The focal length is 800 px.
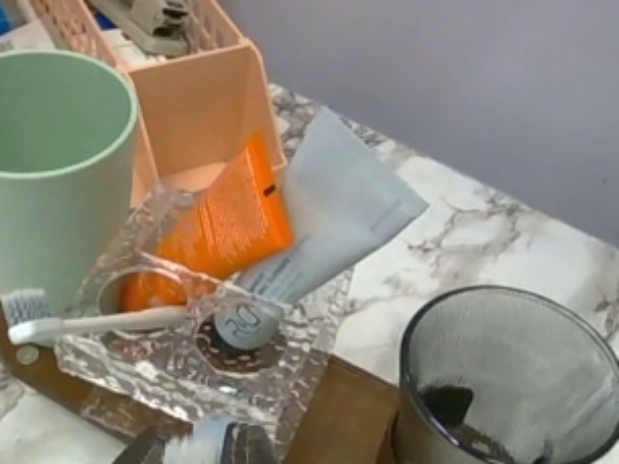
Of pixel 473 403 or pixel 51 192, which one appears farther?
pixel 473 403

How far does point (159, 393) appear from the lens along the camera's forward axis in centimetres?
31.6

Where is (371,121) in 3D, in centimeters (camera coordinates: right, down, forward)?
(4.8, -8.7, 66.5)

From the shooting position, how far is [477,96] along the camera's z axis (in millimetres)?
605

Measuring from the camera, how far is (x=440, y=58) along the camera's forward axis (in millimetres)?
606

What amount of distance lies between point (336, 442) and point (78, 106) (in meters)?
0.201

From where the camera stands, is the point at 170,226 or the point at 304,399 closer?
the point at 304,399

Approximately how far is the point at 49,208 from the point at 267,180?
0.296 ft

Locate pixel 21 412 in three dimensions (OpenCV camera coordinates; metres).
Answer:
(-0.151, 0.094, 0.400)

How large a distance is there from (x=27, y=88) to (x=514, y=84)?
348 millimetres

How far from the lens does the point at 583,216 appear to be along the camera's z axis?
609 millimetres

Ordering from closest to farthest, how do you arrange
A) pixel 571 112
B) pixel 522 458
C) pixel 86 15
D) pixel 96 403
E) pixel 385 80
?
pixel 522 458, pixel 96 403, pixel 86 15, pixel 571 112, pixel 385 80

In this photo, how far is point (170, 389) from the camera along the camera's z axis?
1.031 feet

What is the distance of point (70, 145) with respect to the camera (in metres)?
0.388

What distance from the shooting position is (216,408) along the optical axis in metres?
0.309

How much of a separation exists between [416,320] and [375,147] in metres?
0.305

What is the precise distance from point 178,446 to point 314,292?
0.208 metres

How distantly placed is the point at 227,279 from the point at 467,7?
32.0 centimetres

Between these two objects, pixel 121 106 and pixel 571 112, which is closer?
pixel 121 106

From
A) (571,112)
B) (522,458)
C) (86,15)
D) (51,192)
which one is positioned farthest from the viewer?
(571,112)

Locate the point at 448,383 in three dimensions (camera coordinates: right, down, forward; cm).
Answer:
(5.9, 6.5, 34.2)

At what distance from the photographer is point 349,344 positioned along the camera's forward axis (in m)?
0.460

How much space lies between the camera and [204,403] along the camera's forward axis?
1.020ft
